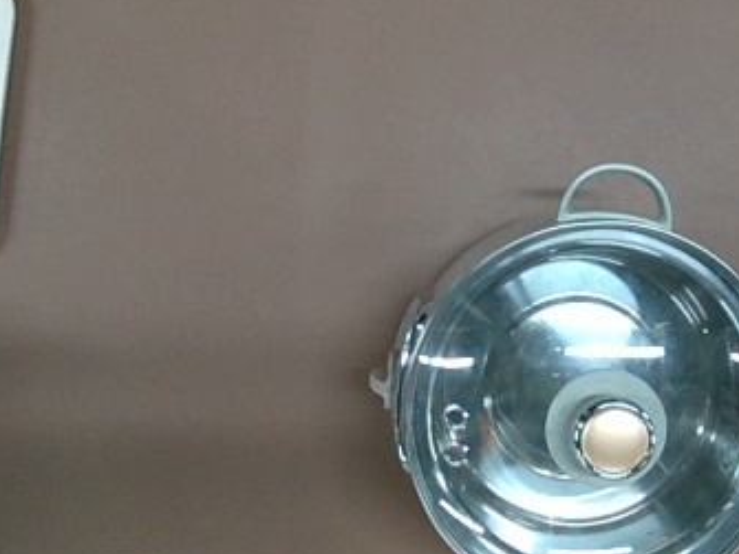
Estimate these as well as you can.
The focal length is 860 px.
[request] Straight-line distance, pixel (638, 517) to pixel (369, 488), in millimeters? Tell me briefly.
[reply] The 3D distance between pixel (638, 517) and pixel (369, 488) comes to 204 mm.
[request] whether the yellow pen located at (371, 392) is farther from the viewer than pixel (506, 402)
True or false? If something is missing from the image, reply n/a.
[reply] n/a
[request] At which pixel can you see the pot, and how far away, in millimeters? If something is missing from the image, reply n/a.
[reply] (596, 424), 476 mm
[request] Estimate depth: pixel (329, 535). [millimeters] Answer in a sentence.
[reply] As far as I can tell, pixel (329, 535) is 663 mm from the camera.
